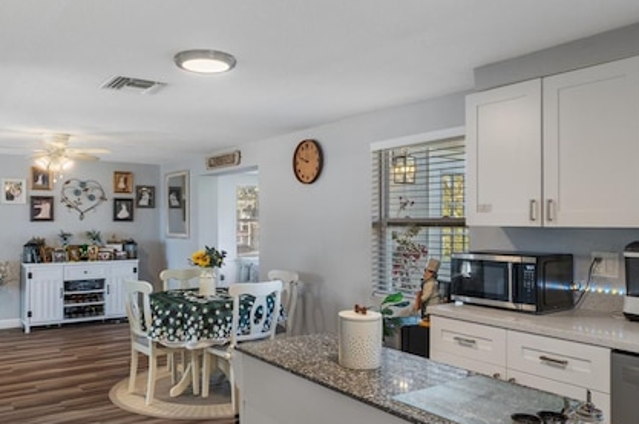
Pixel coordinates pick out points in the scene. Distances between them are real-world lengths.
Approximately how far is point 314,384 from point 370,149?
9.40ft

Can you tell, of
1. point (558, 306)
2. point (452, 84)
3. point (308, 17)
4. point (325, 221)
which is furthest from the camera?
point (325, 221)

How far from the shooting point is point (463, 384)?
1.58 metres

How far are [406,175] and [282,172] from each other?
5.11 feet

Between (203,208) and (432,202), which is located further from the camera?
(203,208)

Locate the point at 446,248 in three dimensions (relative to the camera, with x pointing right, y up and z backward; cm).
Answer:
(90, -26, -386)

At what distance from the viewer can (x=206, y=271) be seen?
4.59 m

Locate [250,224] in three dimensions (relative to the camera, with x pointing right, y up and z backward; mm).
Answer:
(-997, -179, -7690)

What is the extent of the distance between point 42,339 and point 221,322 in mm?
3476

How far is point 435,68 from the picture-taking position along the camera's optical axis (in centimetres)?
313

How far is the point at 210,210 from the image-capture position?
7.08 metres

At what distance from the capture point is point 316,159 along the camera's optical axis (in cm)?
479

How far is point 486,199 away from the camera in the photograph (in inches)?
122

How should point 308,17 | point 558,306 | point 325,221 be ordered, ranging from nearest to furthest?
point 308,17 → point 558,306 → point 325,221

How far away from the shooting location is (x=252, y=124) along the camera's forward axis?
476cm

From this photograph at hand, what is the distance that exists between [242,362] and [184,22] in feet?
4.87

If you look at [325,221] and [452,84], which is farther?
[325,221]

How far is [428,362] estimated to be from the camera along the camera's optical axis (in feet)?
6.01

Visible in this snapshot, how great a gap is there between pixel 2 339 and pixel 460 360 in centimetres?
558

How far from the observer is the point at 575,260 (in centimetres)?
296

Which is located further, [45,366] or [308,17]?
[45,366]

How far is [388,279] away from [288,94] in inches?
64.3

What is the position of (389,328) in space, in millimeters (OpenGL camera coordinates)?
(445, -743, -3437)
